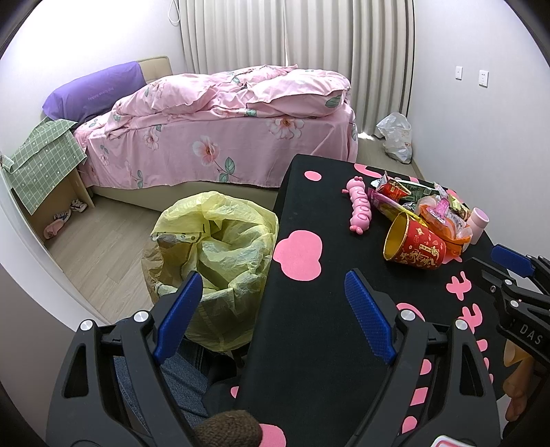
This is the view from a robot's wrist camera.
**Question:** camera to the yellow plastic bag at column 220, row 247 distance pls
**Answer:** Relative to the camera, the yellow plastic bag at column 220, row 247 sits at a depth of 36.0 cm.

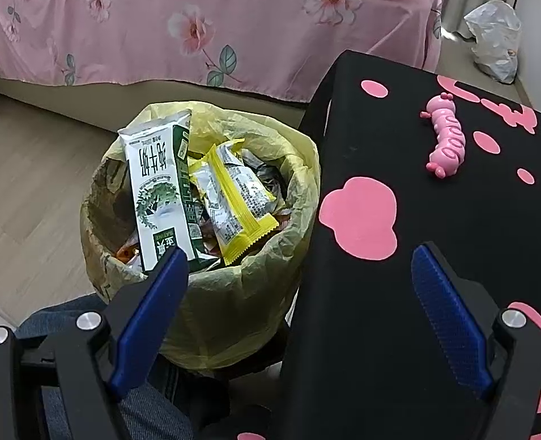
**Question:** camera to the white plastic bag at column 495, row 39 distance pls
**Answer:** Relative to the camera, the white plastic bag at column 495, row 39 sits at a depth of 135.7 cm.

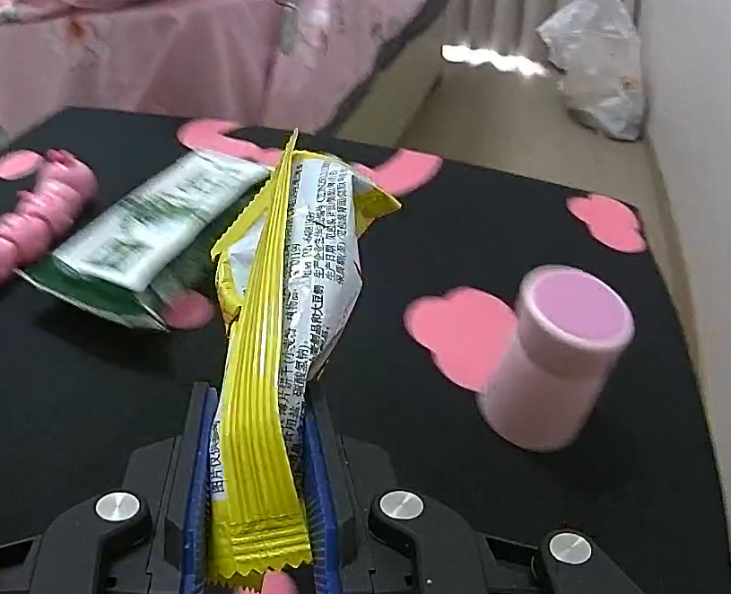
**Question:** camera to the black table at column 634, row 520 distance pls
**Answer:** Relative to the camera, the black table at column 634, row 520 sits at a depth of 21.4 cm.

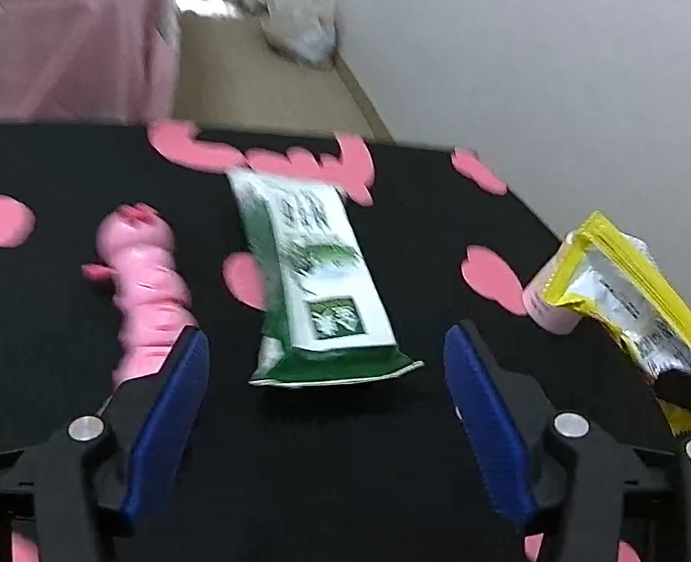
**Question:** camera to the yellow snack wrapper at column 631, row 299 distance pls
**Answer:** Relative to the camera, the yellow snack wrapper at column 631, row 299 sits at a depth of 20.6 cm.

